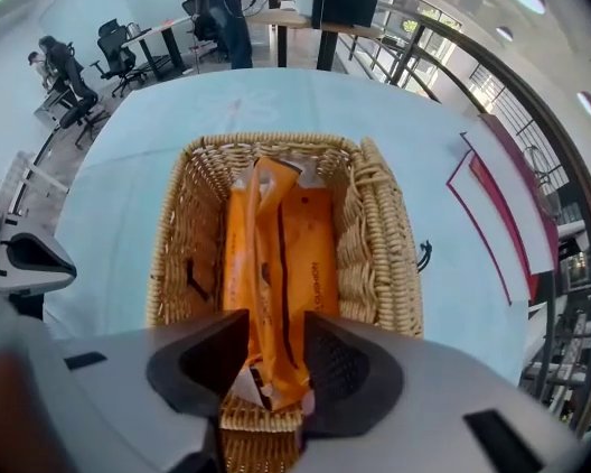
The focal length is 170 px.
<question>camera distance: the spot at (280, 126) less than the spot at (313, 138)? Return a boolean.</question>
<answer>false</answer>
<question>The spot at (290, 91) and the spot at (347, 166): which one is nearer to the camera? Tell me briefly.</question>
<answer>the spot at (347, 166)</answer>
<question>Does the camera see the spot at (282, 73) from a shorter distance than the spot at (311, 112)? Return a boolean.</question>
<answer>false</answer>
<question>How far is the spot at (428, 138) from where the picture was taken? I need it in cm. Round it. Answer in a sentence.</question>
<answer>The camera is 25 cm from the spot at (428, 138).</answer>
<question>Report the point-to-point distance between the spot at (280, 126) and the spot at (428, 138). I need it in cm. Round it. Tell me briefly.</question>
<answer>~27 cm</answer>
